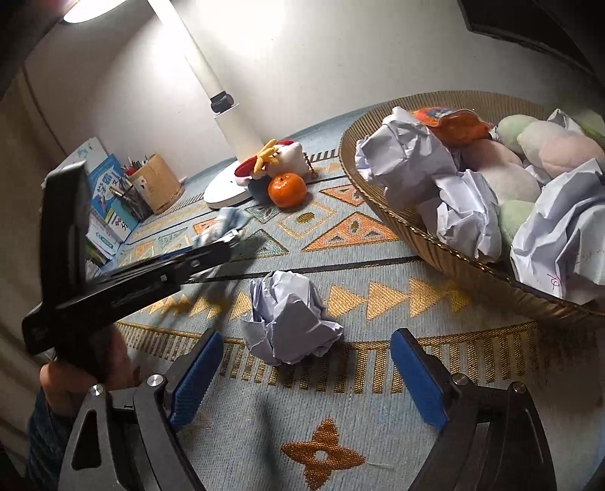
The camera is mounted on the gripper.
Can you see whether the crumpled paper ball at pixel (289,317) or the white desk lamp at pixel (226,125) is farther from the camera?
white desk lamp
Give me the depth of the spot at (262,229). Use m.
0.240
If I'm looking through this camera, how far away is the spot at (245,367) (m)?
0.145
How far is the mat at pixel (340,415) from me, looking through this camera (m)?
0.105
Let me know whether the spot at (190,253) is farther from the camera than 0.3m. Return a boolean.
false
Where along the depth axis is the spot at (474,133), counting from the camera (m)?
0.098
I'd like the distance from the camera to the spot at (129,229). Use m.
0.495
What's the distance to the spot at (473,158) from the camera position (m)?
0.112
